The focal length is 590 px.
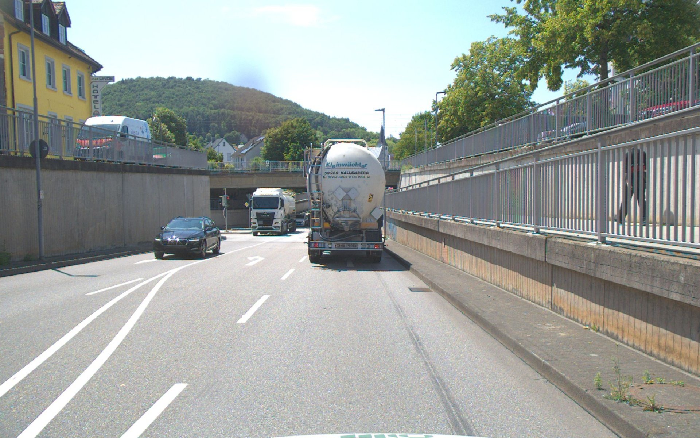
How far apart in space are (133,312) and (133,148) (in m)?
19.6

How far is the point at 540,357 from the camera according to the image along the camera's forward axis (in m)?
6.12

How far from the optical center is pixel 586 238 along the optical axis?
8322 mm

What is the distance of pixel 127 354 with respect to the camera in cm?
652

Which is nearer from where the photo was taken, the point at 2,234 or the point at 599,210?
the point at 599,210

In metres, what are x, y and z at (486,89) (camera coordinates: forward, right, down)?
(35.25, 7.80, -7.18)

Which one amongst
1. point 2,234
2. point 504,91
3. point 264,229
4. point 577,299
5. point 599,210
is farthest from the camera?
point 264,229

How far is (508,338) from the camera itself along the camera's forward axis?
7.28m

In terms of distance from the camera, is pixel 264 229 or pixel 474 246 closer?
pixel 474 246

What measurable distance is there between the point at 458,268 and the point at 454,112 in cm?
2348

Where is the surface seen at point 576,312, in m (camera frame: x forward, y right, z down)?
(7.92, 2.97, 1.25)

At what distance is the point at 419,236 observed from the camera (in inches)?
952

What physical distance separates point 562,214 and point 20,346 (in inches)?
288

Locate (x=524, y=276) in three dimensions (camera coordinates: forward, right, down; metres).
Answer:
(10.18, 2.91, 1.00)

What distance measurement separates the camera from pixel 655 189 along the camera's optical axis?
19.9 feet

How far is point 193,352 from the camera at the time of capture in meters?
6.68

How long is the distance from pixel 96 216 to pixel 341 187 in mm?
10785

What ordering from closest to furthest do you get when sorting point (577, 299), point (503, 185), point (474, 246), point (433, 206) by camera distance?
point (577, 299)
point (503, 185)
point (474, 246)
point (433, 206)

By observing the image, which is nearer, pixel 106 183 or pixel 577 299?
pixel 577 299

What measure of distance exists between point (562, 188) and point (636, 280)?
273 cm

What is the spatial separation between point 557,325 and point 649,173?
7.62 ft

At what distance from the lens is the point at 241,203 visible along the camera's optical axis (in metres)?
76.1

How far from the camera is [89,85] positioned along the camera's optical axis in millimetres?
42385
